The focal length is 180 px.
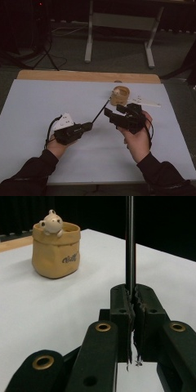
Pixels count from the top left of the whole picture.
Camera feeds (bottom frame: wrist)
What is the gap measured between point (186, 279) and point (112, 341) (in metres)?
0.357

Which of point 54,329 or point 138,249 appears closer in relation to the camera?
point 54,329

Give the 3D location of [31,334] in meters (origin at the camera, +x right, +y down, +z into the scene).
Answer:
(-0.076, 0.046, 0.210)

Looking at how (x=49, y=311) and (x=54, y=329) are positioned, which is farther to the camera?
(x=49, y=311)

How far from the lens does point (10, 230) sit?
2230mm

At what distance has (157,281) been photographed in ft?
1.124

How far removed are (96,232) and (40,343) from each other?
17.76 inches

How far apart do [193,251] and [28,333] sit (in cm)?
50.9

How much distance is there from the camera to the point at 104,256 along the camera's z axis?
416 mm

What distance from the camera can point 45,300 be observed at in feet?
0.861

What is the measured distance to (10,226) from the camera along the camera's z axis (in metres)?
2.214

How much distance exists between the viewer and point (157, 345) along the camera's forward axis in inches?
3.00

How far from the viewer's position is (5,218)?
83.94 inches

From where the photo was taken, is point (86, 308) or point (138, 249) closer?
point (86, 308)

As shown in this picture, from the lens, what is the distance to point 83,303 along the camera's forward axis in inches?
10.44

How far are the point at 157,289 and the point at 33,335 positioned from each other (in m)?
0.221

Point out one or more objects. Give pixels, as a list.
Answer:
- pen (130, 245)

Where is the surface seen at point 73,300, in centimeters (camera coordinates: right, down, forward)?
(-3.5, 1.0, 26.8)
